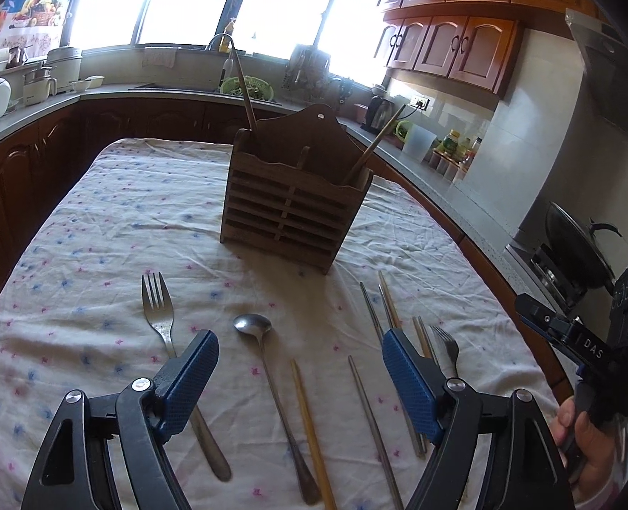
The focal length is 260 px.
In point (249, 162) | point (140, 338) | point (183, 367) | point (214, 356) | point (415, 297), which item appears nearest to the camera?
point (183, 367)

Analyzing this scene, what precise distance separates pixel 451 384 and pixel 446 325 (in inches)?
11.82

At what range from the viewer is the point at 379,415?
198 mm

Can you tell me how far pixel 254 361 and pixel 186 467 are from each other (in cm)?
10.7

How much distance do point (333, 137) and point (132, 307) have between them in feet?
0.93

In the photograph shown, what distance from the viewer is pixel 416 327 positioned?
306 millimetres

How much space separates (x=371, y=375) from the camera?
0.756ft

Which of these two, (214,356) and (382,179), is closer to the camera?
(214,356)

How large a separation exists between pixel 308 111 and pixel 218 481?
361 millimetres

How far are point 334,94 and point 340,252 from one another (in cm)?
150.5

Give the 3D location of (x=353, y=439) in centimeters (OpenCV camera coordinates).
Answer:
(3.5, 14.9, 17.3)

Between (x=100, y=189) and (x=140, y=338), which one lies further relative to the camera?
(x=100, y=189)

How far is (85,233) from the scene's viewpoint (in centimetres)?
23.1

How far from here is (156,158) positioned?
1.412 feet

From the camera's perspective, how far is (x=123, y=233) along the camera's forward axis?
257 millimetres

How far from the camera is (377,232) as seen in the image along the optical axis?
0.47 meters

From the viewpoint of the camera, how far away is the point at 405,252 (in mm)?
450

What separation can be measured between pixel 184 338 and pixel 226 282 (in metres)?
0.08

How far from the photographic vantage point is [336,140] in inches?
11.46

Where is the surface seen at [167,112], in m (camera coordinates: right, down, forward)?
(-0.676, -0.681, 0.960)

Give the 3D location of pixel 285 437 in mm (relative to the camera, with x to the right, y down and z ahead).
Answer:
(-20, 136, 160)

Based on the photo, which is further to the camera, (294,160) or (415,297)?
(415,297)

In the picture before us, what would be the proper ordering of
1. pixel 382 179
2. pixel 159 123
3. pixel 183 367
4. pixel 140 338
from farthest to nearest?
pixel 159 123, pixel 382 179, pixel 140 338, pixel 183 367
